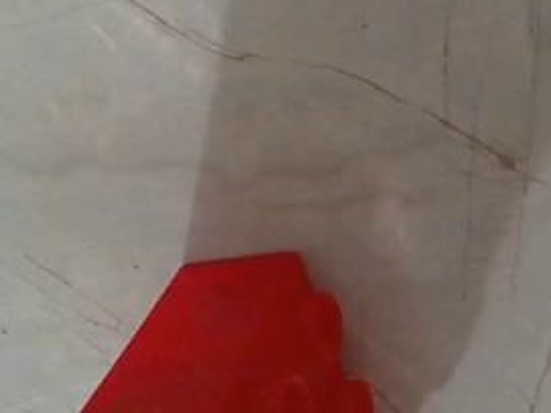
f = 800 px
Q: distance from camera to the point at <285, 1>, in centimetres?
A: I'd say 9.5 centimetres.
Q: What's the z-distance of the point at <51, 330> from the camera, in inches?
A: That's 5.4 inches.
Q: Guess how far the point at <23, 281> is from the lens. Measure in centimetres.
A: 13.2 centimetres from the camera.
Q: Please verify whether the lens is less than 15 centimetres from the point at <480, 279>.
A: Yep.
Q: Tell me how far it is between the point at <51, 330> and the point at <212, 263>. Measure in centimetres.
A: approx 3.4 centimetres
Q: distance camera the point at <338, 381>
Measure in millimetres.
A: I'd estimate 111 millimetres.
